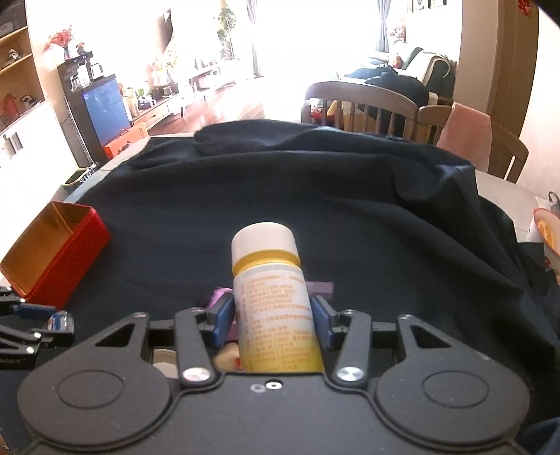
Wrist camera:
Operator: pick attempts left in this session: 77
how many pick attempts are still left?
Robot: there are 77 pick attempts left.
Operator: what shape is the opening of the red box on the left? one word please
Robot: rectangular
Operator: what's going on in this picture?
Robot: a gripper is at a table covered with dark cloth in a home, with a bottle standing between its jaws and chairs behind the table.
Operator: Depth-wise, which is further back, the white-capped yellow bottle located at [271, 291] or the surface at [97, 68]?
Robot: surface at [97, 68]
